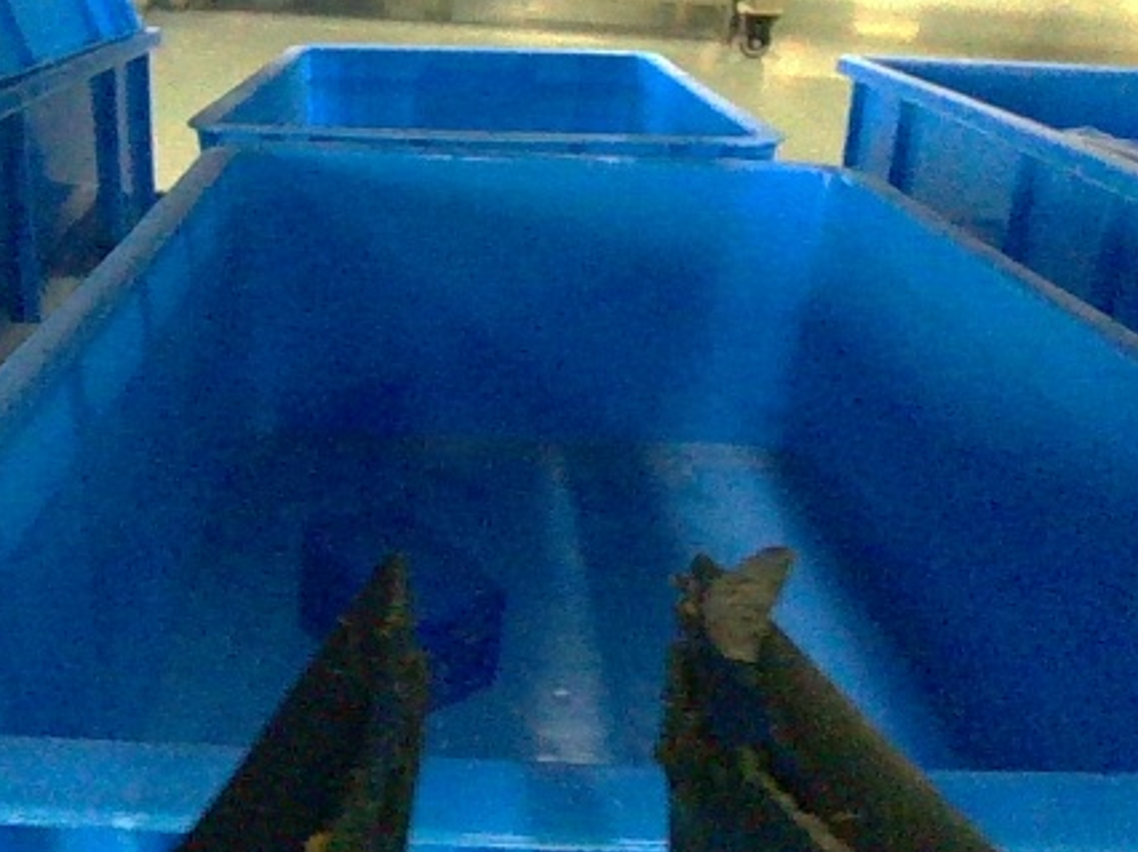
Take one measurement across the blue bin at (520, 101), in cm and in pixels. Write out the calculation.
Real size ≈ 32.4 cm
Endpoints: (226, 96), (739, 106)
Size in pixels = √((739 - 226)² + (106 - 96)²) = 513 px
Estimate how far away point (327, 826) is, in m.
0.068
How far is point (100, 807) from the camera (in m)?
0.138
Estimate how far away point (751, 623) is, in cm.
8.7
